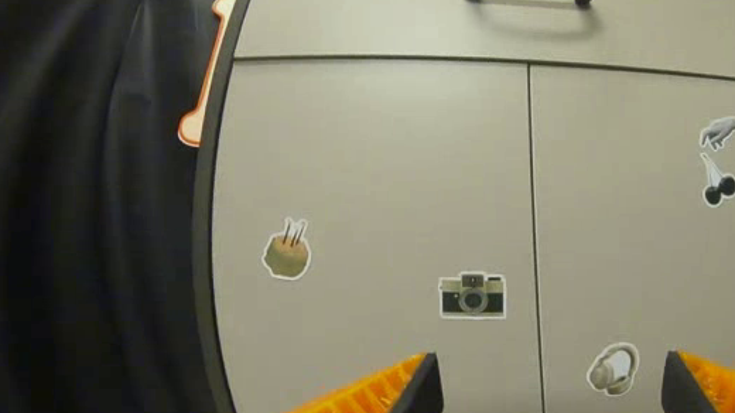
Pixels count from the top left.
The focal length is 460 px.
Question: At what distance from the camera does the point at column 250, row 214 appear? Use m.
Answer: From the viewpoint of this photo, the point at column 250, row 214 is 0.353 m away.

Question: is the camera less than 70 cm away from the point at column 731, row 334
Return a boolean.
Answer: True

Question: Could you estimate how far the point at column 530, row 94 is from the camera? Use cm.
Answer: The camera sees the point at column 530, row 94 at a depth of 32.7 cm.

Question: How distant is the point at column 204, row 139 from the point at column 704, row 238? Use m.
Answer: The point at column 704, row 238 and the point at column 204, row 139 sit about 0.423 m from each other.

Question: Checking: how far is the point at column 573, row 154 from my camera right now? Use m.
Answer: From the viewpoint of this photo, the point at column 573, row 154 is 0.314 m away.

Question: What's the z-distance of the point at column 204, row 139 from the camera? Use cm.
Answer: The point at column 204, row 139 sits 36.8 cm from the camera.

